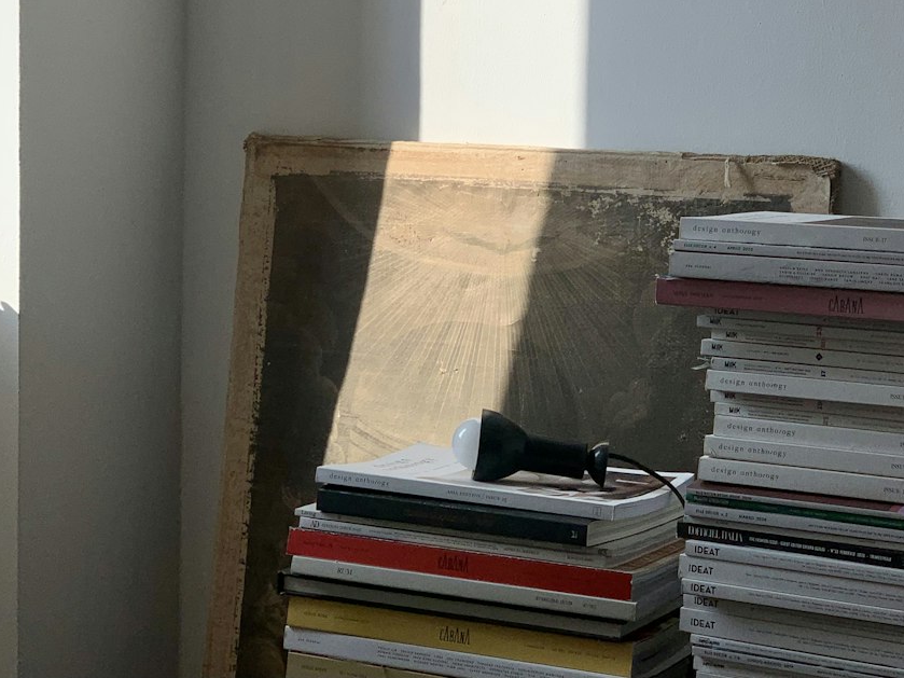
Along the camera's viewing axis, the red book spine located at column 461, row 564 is 1.827 m out.
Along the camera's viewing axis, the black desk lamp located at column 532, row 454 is 1.878 m out.
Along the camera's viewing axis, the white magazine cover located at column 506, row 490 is 1.838 m out.
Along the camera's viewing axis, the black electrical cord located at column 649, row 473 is 1.923 m out.
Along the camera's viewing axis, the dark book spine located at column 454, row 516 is 1.843 m out.
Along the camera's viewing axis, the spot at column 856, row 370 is 1.733 m out.
